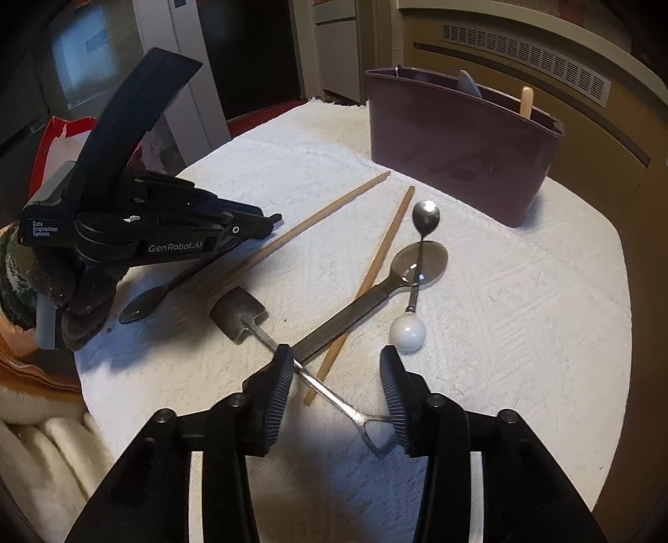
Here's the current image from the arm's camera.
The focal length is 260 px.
Q: What is the direct line distance between the big spoon at pixel [427, 261] and point [340, 157]? In m, please. No need to be exact.
A: 0.17 m
Q: Which is nearer to us in this shot, the ball-ended teaspoon at pixel [424, 217] or the small shovel-shaped spoon at pixel [240, 311]?
A: The small shovel-shaped spoon
Q: I want to know how far point [142, 343] is from the camera. In m, please. No need to be exact.
A: 0.16 m
Q: Report the depth value at point [525, 377]. In m, please. No need to be exact.
A: 0.13 m
Q: Report the depth value at point [340, 157]. In m, please. No need to be exact.
A: 0.27 m
Q: What depth would a depth sensor at the camera report for point [250, 151]? In m, please. No need to be exact.
A: 0.31 m
